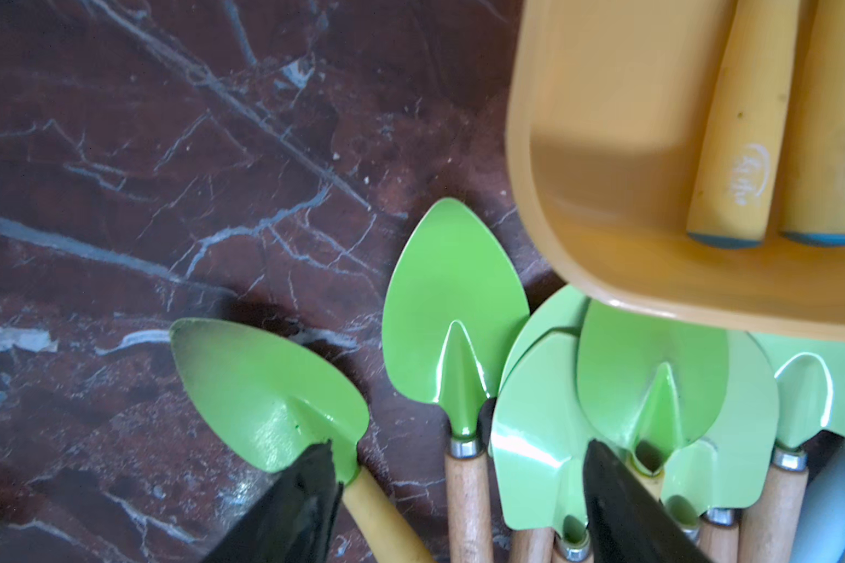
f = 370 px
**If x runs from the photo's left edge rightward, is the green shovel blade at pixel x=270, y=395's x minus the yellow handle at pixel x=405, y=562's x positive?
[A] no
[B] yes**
A

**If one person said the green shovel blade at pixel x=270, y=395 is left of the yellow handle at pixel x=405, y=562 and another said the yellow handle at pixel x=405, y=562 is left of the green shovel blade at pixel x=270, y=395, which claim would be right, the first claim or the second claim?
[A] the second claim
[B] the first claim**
B

